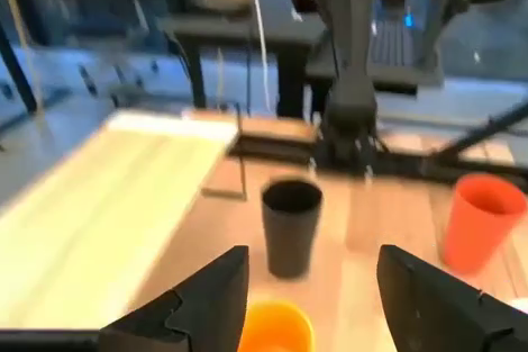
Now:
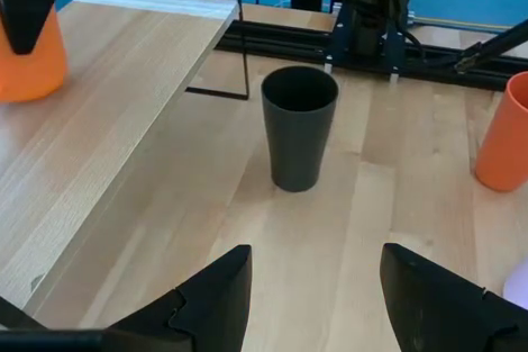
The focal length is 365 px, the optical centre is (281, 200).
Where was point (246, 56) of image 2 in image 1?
[242, 160]
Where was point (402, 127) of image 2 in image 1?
[378, 219]
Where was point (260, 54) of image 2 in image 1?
[254, 158]
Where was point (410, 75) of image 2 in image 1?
[382, 173]
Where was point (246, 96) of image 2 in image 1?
[243, 194]
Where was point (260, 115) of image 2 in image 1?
[255, 211]
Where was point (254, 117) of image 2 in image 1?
[251, 213]
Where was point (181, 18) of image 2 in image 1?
[193, 139]
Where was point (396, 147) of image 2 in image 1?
[374, 237]
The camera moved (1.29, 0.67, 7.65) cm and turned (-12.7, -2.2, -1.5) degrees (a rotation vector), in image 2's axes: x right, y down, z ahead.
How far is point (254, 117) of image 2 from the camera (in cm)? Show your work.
Same point in image 1: (251, 213)
Lens distortion: small
With the camera's turn undone = (251, 213) rotated by (12.7, 2.2, 1.5) degrees = (265, 131)
Disparity in y = 131 - 117 = 14 px
Pixels from centre = 131 - 200 = -69 px
Depth = (focal length × move down - pixels from centre × move ahead) / disparity = (365 × 0.67 - (-69) × 7.65) / 14 = (244.55 - (-527.85)) / 14 = 772.4 / 14 = 55.2 cm
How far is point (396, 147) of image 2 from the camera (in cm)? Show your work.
Same point in image 1: (374, 237)
Lens distortion: small
With the camera's turn undone = (374, 237) rotated by (12.7, 2.2, 1.5) degrees = (389, 158)
Disparity in y = 158 - 147 = 11 px
Pixels from centre = 158 - 200 = -42 px
Depth = (focal length × move down - pixels from centre × move ahead) / disparity = (365 × 0.67 - (-42) × 7.65) / 11 = (244.55 - (-321.3)) / 11 = 565.85 / 11 = 51.4 cm
